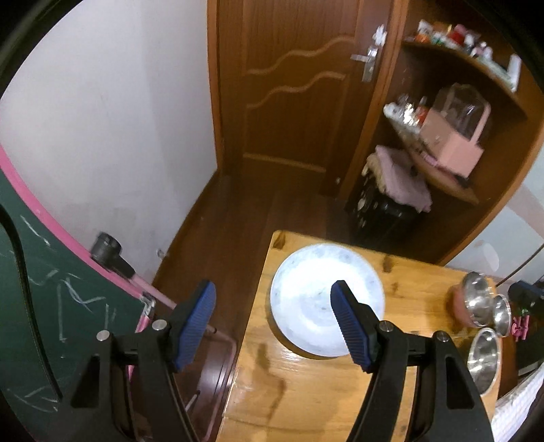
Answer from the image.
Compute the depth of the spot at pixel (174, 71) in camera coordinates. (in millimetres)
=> 606 millimetres.
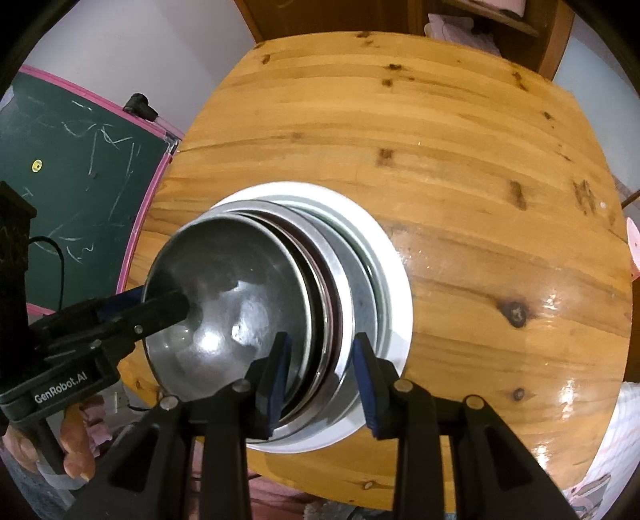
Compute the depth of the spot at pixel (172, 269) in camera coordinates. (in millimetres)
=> 131 millimetres.
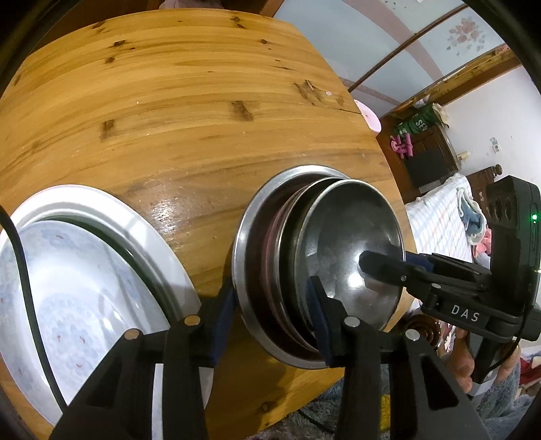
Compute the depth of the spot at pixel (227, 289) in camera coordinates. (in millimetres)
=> 106 millimetres.
